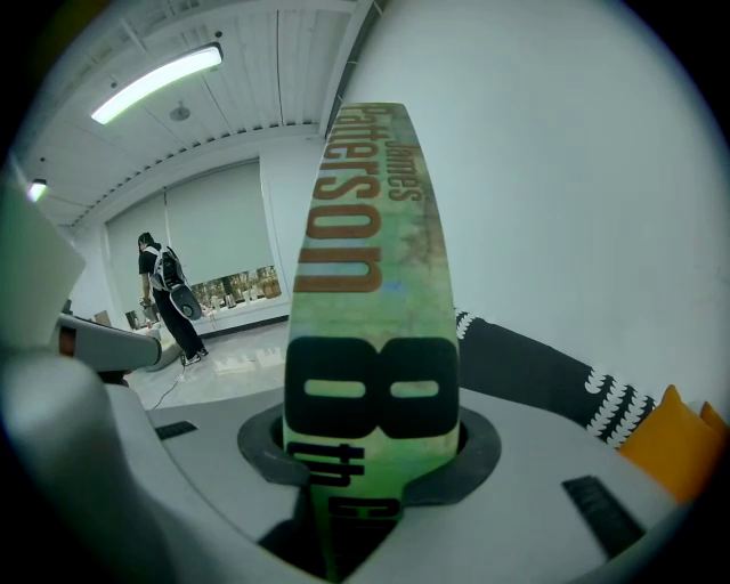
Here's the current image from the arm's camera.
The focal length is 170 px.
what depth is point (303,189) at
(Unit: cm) It's 222.9 cm away.
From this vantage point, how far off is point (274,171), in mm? About 2068 mm.
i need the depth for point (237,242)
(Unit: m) Roughly 2.221 m from the viewpoint.
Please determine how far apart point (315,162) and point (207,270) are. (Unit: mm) Straight line: 2390 mm.
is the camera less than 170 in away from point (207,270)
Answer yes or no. yes
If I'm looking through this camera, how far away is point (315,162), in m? Its depth is about 2.176 m.
